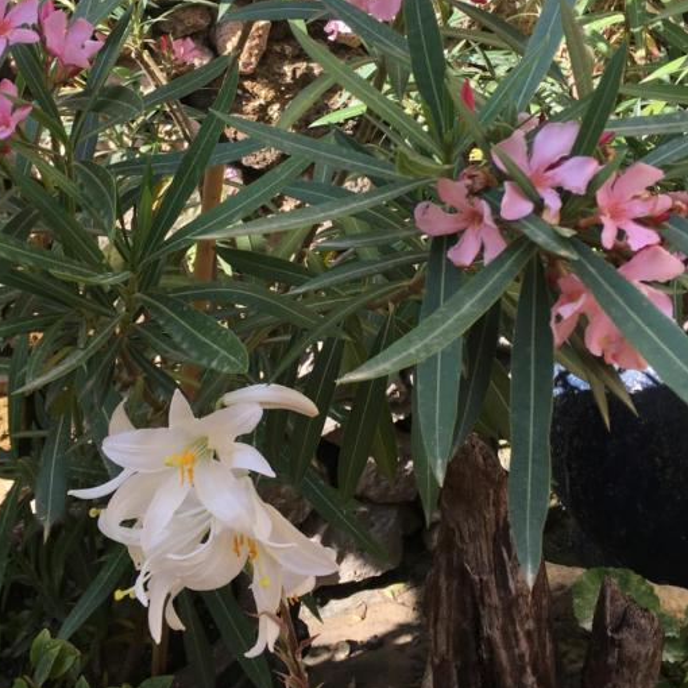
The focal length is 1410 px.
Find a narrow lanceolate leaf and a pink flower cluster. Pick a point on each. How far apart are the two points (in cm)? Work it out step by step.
Narrow lanceolate leaf: at (532, 418), depth ≈ 63.8 cm
Pink flower cluster: at (542, 196), depth ≈ 63.4 cm
Gap in the image plane ≈ 10.1 cm
Depth gap = 63.8 - 63.4 = 0.4 cm
Straight-line distance = √(gap in the image plane² + depth gap²) = √(10.1² + 0.4²) = 10.1 cm
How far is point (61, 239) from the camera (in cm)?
79.8
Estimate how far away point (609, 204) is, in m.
0.634
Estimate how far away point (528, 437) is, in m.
0.634
